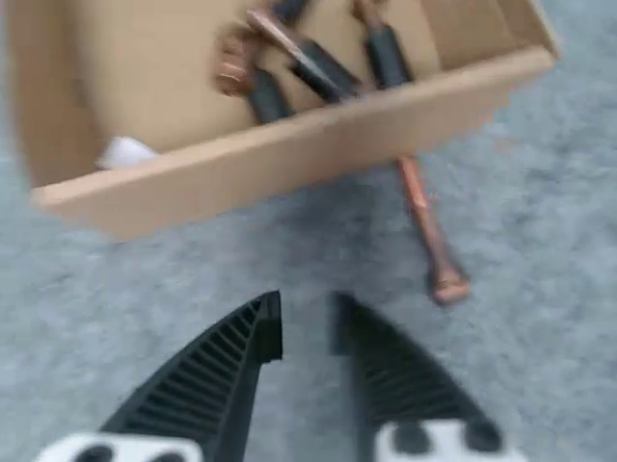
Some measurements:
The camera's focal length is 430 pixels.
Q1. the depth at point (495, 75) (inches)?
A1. about 6.3 in

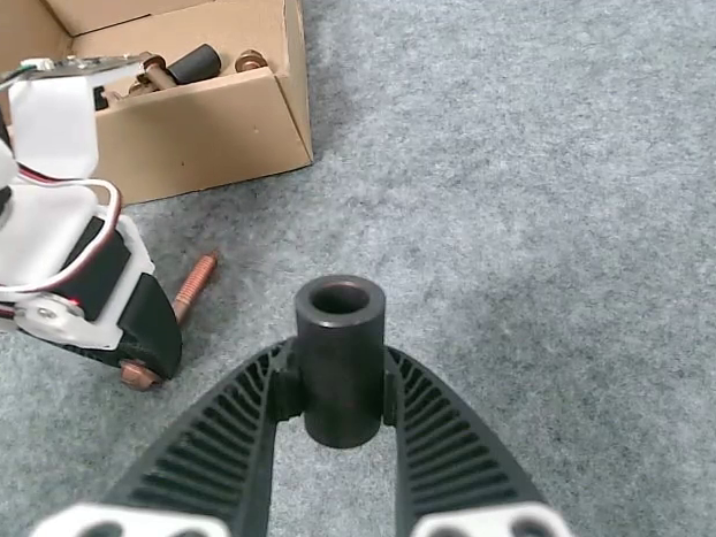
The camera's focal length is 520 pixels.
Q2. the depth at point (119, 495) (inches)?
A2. about 3.1 in

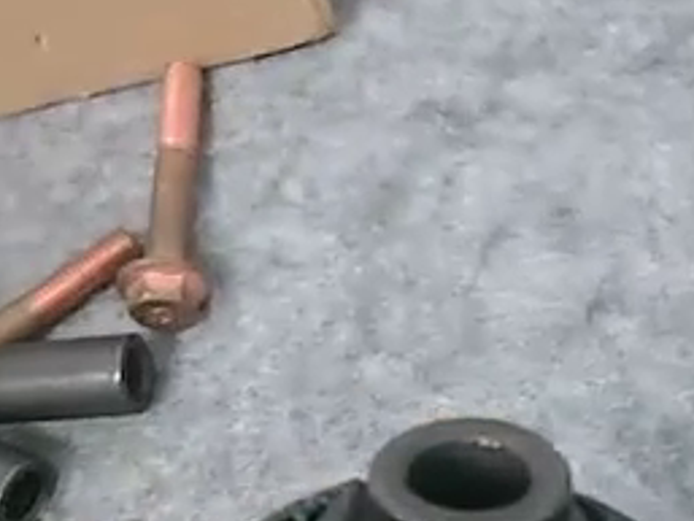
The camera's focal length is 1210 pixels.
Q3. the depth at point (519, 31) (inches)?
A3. about 12.1 in

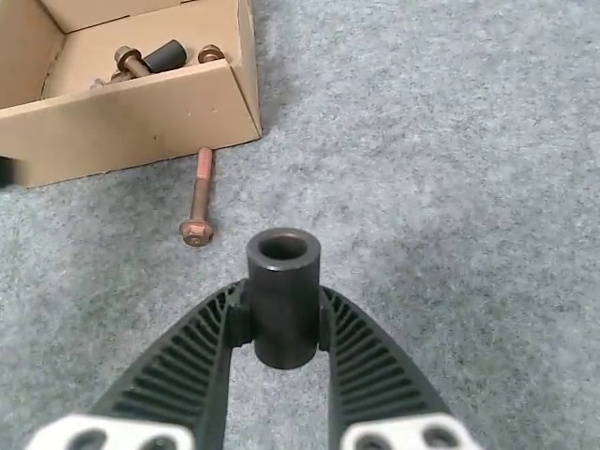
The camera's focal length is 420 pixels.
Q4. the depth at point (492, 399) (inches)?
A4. about 7.8 in

